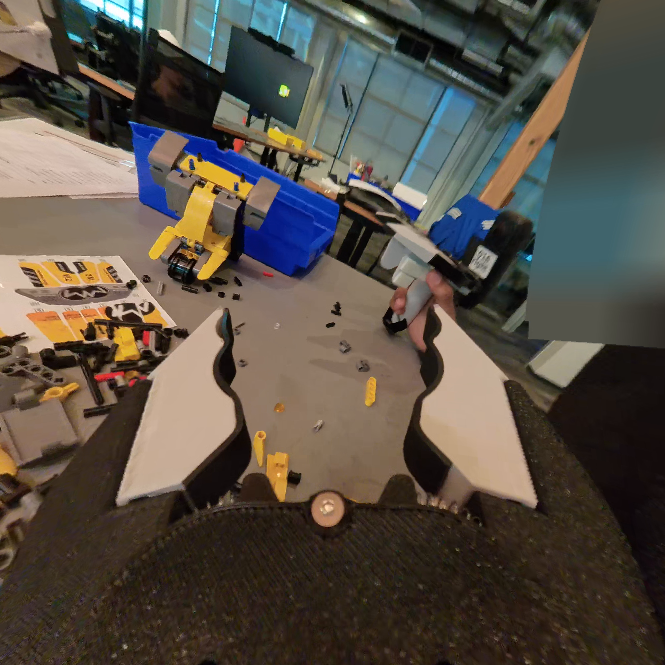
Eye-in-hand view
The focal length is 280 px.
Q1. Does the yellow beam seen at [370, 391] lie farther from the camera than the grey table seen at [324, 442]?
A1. yes

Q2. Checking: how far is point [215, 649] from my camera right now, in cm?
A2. It's about 3.8 cm away.

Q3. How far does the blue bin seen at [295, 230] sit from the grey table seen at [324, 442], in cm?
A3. roughly 29.9 cm

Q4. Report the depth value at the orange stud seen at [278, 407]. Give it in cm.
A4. About 23.3 cm from the camera.

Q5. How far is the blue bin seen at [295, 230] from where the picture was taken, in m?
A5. About 0.403 m from the camera.

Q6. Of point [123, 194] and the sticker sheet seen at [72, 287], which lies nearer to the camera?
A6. It looks like the sticker sheet seen at [72, 287] is nearer.

